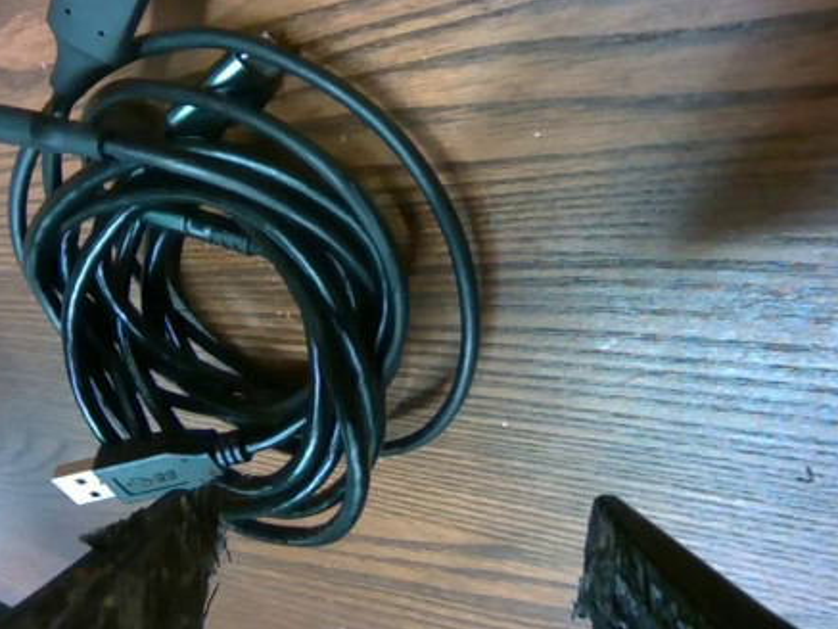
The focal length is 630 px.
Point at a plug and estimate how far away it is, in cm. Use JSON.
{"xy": [89, 52], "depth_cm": 11.6}
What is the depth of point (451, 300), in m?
0.140
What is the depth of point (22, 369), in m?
0.272
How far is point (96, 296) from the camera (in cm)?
15.8
